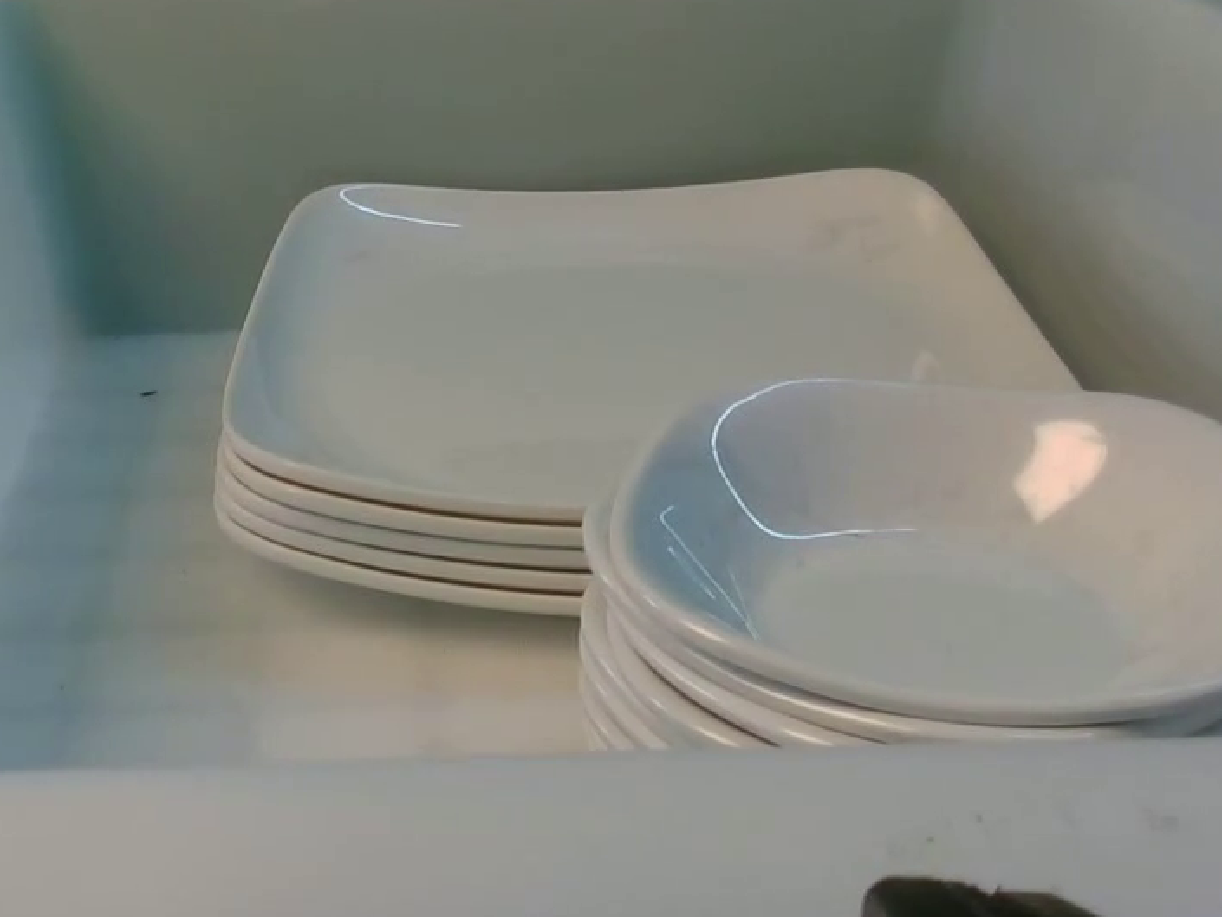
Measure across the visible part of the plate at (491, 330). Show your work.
Actual size ≈ 23.2 cm
Edges: (234, 361), (1040, 336)
Size in the image = √((1040 - 234)² + (361 - 336)²) = 806 px
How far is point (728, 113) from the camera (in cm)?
57.9
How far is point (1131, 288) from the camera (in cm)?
44.0
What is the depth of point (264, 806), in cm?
14.9
